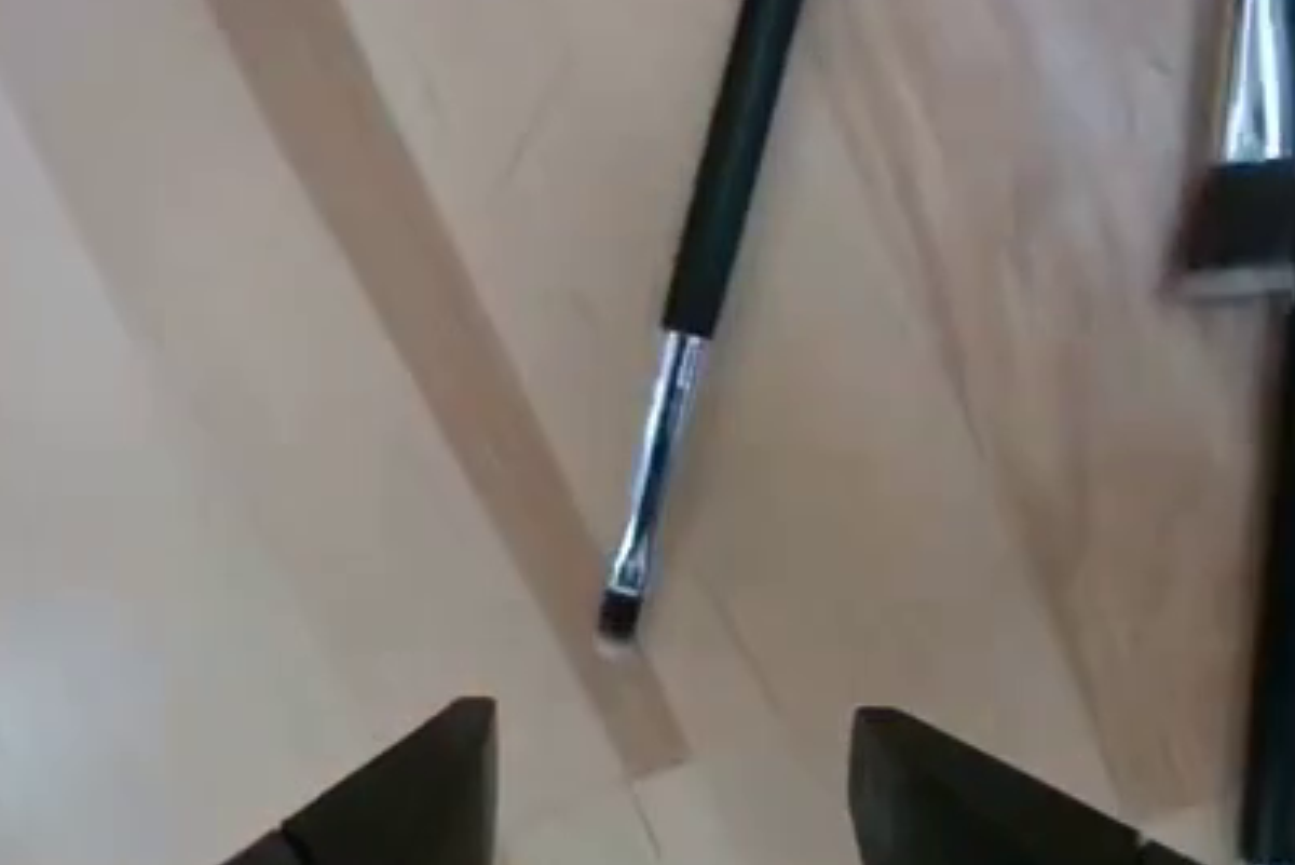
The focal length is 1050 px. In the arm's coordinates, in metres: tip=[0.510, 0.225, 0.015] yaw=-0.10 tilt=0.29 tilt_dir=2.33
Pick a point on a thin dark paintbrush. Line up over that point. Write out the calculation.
Thin dark paintbrush: at (684, 315)
Spot straight below the gripper: (701, 690)
Error right in the image ≈ -0.002 m
Error up in the image ≈ 0.044 m
Image right, in the arm's axes = (cos(yaw), sin(yaw)) = (cos(-0.10), sin(-0.10)) = (0.995, -0.100)
Image up, in the arm's axes = (-sin(yaw), cos(yaw)) = (0.100, 0.995)
Move = error right × image right + error up × image up = -0.002 × (0.995, -0.100) + 0.044 × (0.100, 0.995) = (0.002, 0.044) m
New position = tip + move = (0.510, 0.225) + (0.002, 0.044) = (0.512, 0.269) m
Distance to move = √(0.002² + 0.044²) = 0.044 m
Lined up already (within 0.02 m)? 0.044 ≥ 0.02, so no
